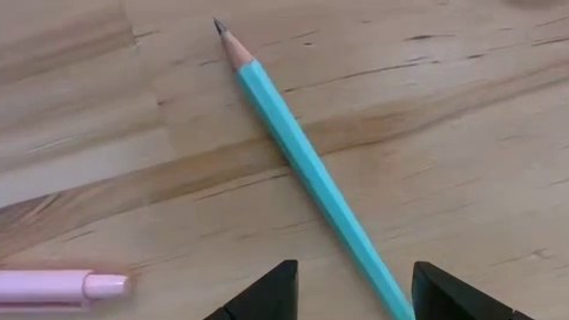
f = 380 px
With depth held fixed, what translation aligns the gripper with the pale pink pen? Give it in cm. Roughly is fine.
Left 10 centimetres and down 0 centimetres

I need to point straight at the teal-blue pencil. How much left/right, how much up/down? Give it in cm. Roughly is fine.
Left 2 centimetres and up 3 centimetres

